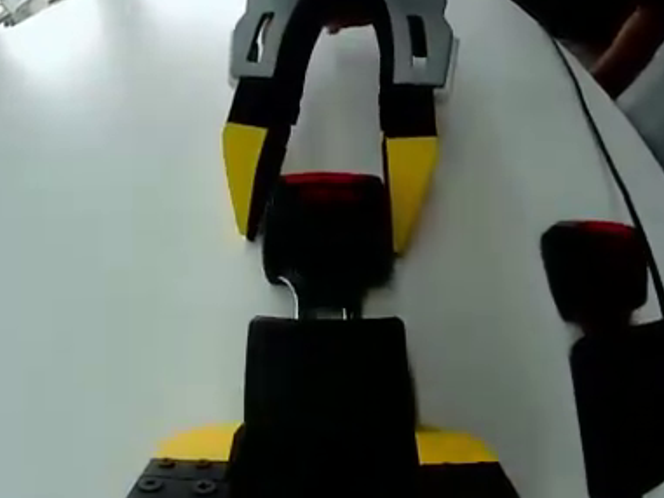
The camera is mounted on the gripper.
> Out of the point at 476,169 and the point at 534,404, which one is the farther away?
point at 476,169
> How much farther from the camera is the point at 154,263 than the point at 182,399? (in mm) No need to be exact.
30
> For the log: distance between the point at 464,107 and the point at 534,404? (in mm) No need to be exact.
178
> Can you tell me whether the point at 427,47 or the point at 464,107 is closer to the camera?
point at 427,47
> Looking at this photo, what's the depth of the point at 39,359? (in mm) No need to be exact.
128
